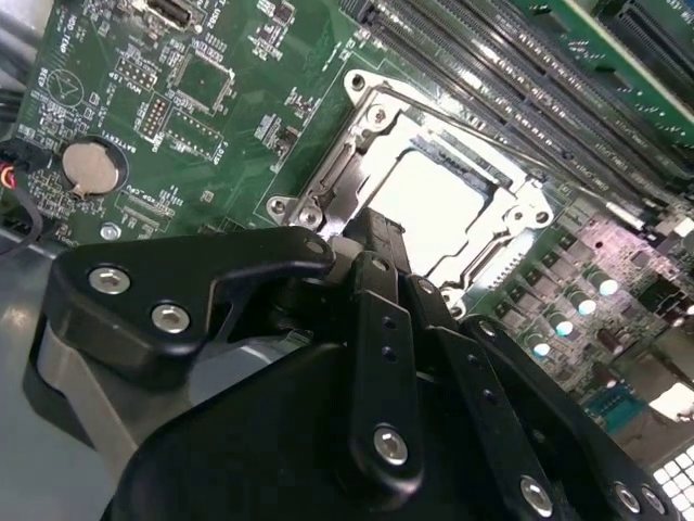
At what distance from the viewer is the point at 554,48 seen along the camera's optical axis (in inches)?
5.88

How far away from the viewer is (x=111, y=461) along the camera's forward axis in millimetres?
65

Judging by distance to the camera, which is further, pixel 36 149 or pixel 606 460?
pixel 36 149

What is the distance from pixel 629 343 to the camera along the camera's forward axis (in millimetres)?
216

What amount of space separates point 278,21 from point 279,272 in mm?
96

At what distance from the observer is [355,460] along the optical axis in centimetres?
5.9

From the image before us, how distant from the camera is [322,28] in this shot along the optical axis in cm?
14.7

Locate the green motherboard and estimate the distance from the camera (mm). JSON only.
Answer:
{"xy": [131, 76], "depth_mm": 151}

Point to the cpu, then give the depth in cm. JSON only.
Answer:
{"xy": [434, 200], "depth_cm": 16.8}

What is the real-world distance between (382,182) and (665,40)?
10.8 centimetres

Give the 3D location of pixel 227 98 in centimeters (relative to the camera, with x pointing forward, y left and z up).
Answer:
(15.6, 4.3, 5.8)

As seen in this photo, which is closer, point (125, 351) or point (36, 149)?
point (125, 351)

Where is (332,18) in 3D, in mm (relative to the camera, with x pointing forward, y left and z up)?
(146, 4, 82)

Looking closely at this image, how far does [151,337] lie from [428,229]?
12.8 centimetres

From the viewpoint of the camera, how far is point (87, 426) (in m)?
0.068

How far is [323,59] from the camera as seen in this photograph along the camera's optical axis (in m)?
0.151

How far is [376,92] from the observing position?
0.153m

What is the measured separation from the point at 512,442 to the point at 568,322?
0.476 ft

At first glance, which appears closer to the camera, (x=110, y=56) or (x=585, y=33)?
(x=585, y=33)
